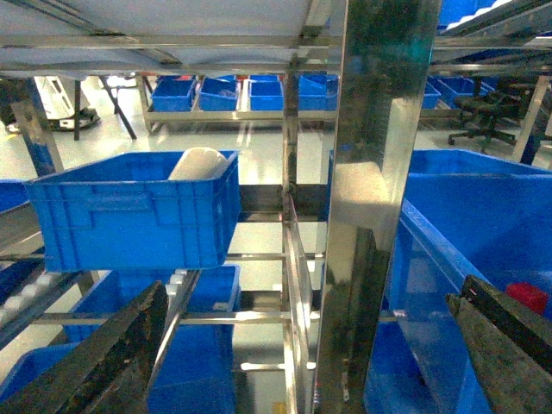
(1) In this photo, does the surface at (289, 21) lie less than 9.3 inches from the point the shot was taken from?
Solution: No.
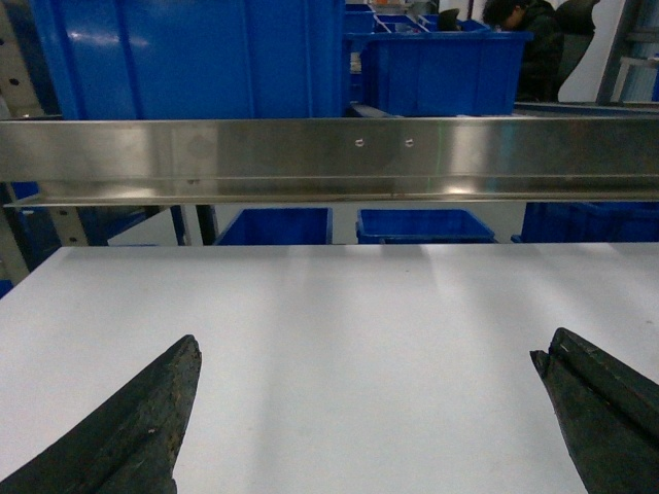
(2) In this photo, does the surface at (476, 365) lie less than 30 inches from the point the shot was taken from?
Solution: Yes.
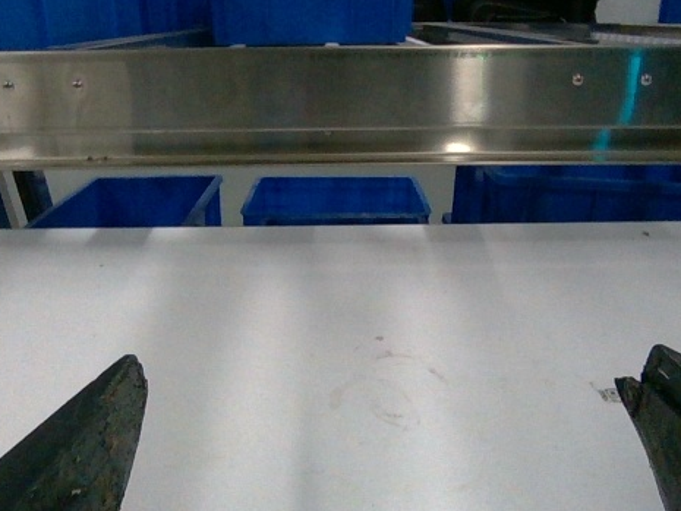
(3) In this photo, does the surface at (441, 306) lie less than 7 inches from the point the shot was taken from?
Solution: No.
